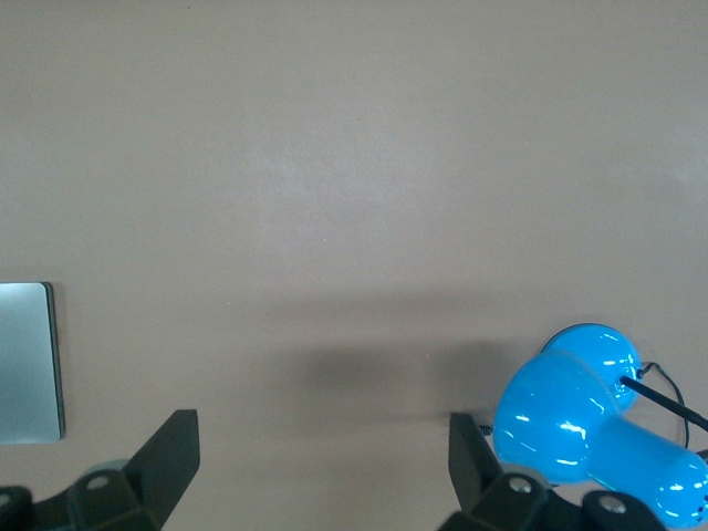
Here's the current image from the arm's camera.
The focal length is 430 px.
**Question:** Estimate how far from the lens the spot at [383, 228] is. (Unit: metres)
**Answer:** 0.551 metres

**Question:** What's the range from the camera to the spot at [437, 129]? (Unit: metres)
**Answer:** 0.541 metres

**Question:** Need depth of the spot at [642, 450] from the camera. (Unit: metres)
**Answer:** 0.292 metres

**Question:** Quick one: the spot at [464, 514] or the spot at [188, 506], which is farther out from the camera?
**Answer:** The spot at [188, 506]

